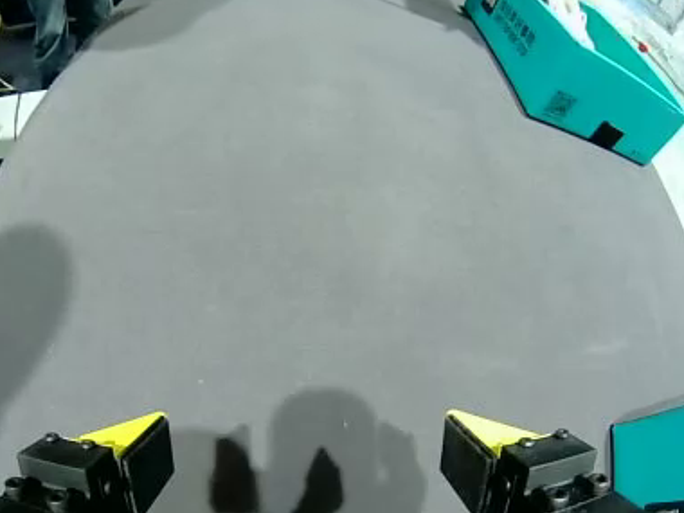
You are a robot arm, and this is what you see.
Looking at this photo, would you say the spot at (431, 512) is nearer to the camera than the spot at (535, 375)?
yes
From the camera's point of view, is the spot at (186, 134) or the spot at (71, 251) farther away?
The spot at (186, 134) is further.
Has the spot at (251, 60) got more than 800 mm of space between it and the camera?
no
Next: the spot at (36, 112) or the spot at (182, 353), which is closer to the camera?
The spot at (182, 353) is closer to the camera.
